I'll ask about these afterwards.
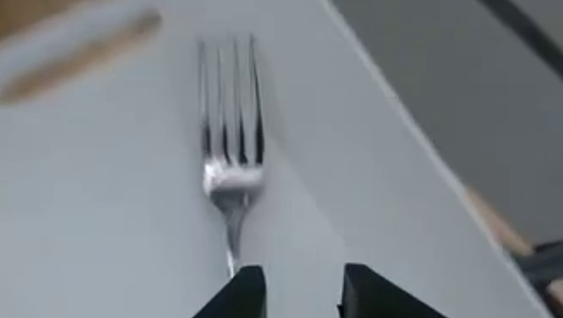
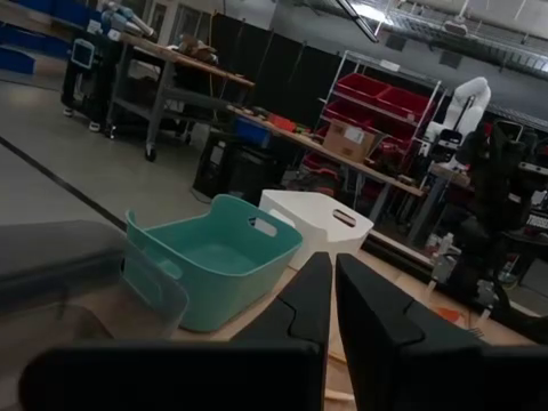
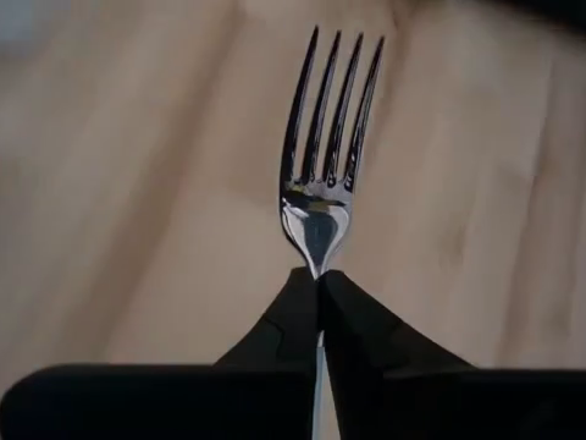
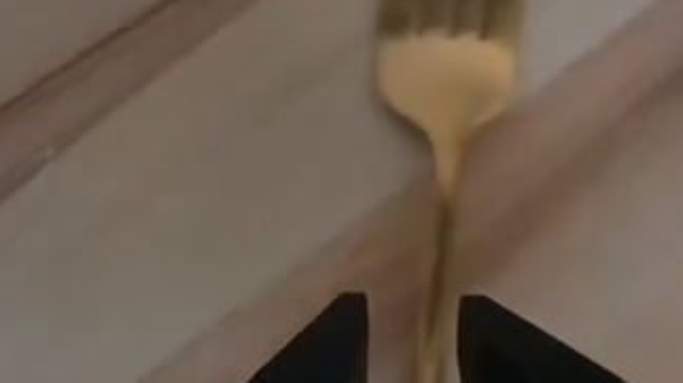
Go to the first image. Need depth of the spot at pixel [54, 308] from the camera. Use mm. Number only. 198
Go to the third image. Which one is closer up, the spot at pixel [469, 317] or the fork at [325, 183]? fork at [325, 183]
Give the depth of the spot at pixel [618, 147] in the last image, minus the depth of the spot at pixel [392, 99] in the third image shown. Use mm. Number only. -174
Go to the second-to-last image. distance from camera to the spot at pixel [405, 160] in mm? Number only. 299
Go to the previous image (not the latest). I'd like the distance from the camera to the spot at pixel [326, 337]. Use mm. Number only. 92
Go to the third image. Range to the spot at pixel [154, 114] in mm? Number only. 276
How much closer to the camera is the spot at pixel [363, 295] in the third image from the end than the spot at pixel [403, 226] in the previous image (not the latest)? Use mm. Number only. 208
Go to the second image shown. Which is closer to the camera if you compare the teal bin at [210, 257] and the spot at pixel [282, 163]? teal bin at [210, 257]
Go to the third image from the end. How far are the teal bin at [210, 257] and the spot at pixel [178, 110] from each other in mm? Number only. 3689
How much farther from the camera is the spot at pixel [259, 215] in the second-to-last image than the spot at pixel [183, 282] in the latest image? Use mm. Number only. 138
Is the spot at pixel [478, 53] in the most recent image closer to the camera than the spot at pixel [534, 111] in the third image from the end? Yes
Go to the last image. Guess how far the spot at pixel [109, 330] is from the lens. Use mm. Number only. 131
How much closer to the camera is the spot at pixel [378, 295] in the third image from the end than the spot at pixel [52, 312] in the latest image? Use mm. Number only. 55
